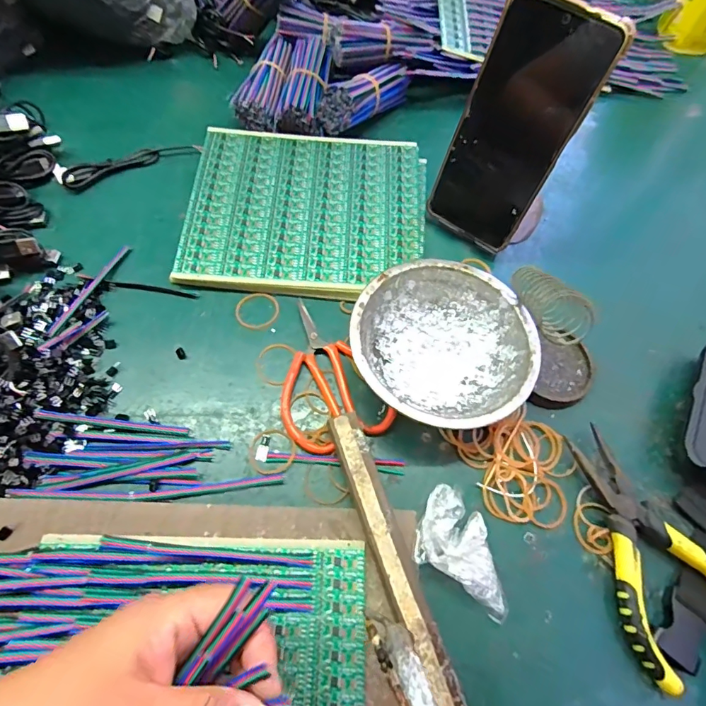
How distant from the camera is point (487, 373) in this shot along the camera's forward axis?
1.099 ft

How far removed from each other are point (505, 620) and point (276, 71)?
48.6 cm

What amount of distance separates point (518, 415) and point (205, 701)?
0.25 m

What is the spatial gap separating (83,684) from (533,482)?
26.5cm

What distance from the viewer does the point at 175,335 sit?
34.2cm

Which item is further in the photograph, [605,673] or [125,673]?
[605,673]

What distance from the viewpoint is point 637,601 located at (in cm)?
27.4

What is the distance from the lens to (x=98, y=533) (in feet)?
0.90

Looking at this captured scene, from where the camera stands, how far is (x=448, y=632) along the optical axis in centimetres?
27.5

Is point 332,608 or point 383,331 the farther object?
point 383,331

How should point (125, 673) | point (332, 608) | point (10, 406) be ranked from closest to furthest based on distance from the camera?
1. point (125, 673)
2. point (332, 608)
3. point (10, 406)

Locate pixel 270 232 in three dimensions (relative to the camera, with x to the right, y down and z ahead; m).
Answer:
(-0.068, -0.099, 0.370)

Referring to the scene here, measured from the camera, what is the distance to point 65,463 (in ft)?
0.95

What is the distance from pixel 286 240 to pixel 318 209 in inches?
1.65

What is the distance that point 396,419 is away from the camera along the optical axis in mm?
325

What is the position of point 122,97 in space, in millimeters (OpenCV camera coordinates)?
(-239, -264, 466)

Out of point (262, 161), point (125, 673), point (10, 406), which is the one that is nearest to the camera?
point (125, 673)

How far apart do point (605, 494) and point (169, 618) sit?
0.27 m

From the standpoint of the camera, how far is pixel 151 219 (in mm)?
378

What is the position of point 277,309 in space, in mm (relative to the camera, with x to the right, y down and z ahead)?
(-60, -34, 356)

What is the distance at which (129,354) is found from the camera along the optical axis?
33.1 centimetres

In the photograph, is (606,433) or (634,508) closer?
(634,508)

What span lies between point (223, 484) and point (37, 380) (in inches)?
5.71
